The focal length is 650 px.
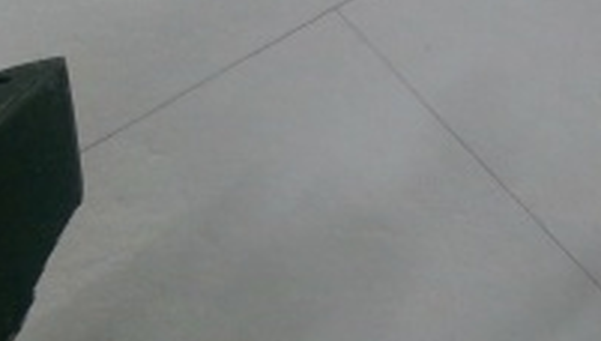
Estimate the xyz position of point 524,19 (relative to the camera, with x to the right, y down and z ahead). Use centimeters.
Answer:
(5.5, -3.7, 15.7)

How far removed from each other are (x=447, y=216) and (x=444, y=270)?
1.2 cm

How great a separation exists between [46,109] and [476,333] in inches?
3.39

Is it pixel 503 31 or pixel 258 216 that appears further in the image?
pixel 503 31

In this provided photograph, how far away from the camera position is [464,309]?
125mm

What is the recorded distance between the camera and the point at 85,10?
0.150m

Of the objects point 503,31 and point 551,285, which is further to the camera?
point 503,31

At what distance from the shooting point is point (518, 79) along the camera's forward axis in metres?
0.149

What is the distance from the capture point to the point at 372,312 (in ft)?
0.407

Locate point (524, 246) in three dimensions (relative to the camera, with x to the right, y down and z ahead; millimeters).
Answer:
(46, 15, 131)

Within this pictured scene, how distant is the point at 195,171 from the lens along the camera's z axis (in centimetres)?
13.4

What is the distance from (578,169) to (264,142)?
68 mm

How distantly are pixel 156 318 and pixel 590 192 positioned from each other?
0.093 m

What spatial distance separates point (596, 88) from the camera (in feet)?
0.490

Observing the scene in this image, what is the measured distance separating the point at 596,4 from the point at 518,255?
0.073 m

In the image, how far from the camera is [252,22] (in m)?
0.152

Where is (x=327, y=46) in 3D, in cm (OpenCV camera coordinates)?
(0.6, -2.9, 15.0)

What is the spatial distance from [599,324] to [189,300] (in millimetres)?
79

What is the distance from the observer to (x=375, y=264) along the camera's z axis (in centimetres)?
12.8

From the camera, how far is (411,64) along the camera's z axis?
0.150m
